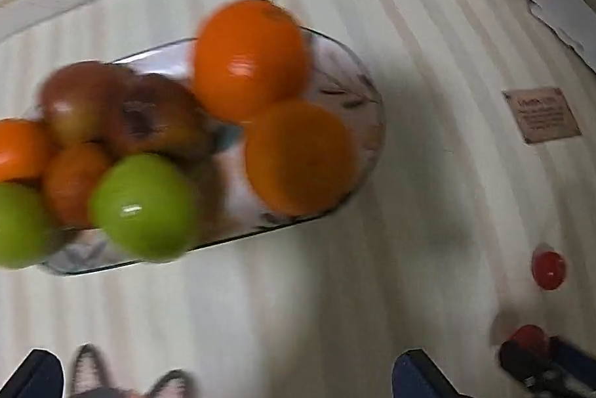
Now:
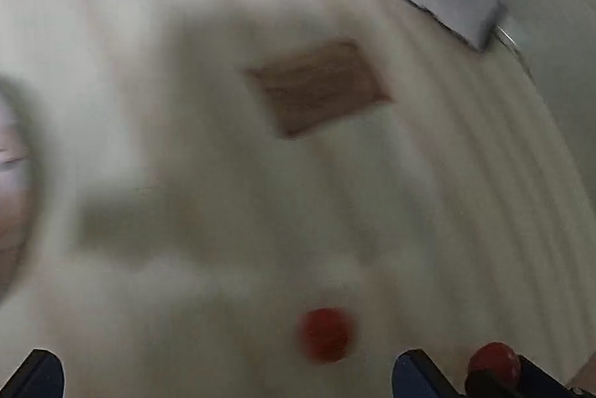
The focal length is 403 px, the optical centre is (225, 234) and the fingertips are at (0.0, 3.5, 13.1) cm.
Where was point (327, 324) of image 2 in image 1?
[551, 263]
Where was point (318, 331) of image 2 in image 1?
[547, 266]
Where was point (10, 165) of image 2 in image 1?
[357, 105]
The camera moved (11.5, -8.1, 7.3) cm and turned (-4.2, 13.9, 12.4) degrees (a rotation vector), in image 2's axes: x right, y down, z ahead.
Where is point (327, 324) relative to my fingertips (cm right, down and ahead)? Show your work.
Same point in image 1: (551, 263)
Lens distortion: too large to triangulate
Estimated depth ≈ 17.9 cm
Right of the camera ≈ 4.7 cm
Down from the camera ≈ 4.1 cm
Offset = (right, down, depth) - fingertips = (4.7, 4.1, 17.9) - (0.0, 3.5, 13.1) = (4.7, 0.6, 4.8) cm
Would closing now pinch that exact spot? no
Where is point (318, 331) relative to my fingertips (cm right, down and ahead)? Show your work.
Same point in image 1: (547, 266)
Lens distortion: too large to triangulate
Estimated depth ≈ 17.9 cm
Right of the camera ≈ 4.3 cm
Down from the camera ≈ 4.5 cm
Offset = (right, down, depth) - fingertips = (4.3, 4.5, 17.9) - (0.0, 3.5, 13.1) = (4.3, 1.0, 4.8) cm
Would closing now pinch that exact spot? no
